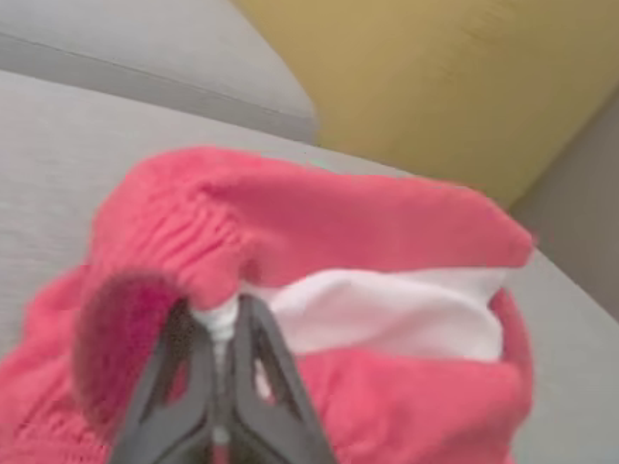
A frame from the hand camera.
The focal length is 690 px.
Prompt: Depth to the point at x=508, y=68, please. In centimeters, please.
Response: It's about 76.3 centimeters away.

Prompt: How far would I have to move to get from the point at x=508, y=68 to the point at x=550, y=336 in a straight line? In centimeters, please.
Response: The distance is about 39.4 centimeters.

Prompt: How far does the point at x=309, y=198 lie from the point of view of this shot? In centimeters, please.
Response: 12.8 centimeters.

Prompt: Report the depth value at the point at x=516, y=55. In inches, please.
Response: It's 29.8 inches away.

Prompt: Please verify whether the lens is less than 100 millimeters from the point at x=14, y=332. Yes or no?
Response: no

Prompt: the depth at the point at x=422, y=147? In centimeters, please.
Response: I'd estimate 79.2 centimeters.

